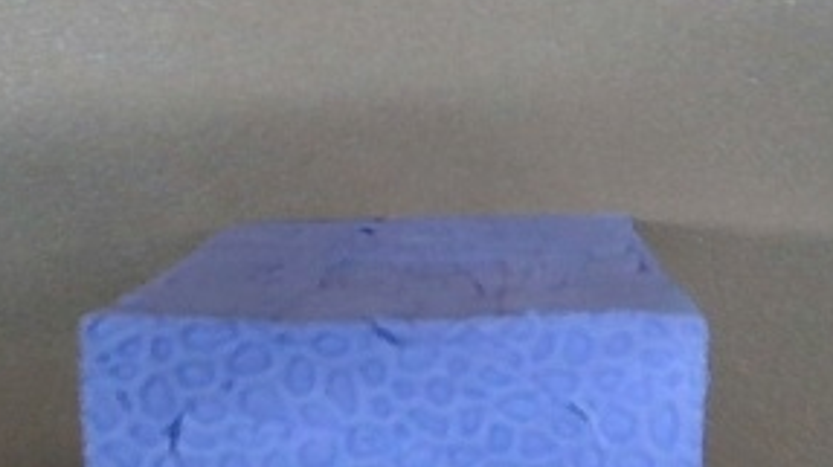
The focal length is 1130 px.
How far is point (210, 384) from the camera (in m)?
0.10
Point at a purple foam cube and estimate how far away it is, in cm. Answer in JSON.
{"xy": [407, 439], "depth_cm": 10.3}
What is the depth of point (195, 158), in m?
0.17
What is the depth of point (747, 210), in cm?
16.3
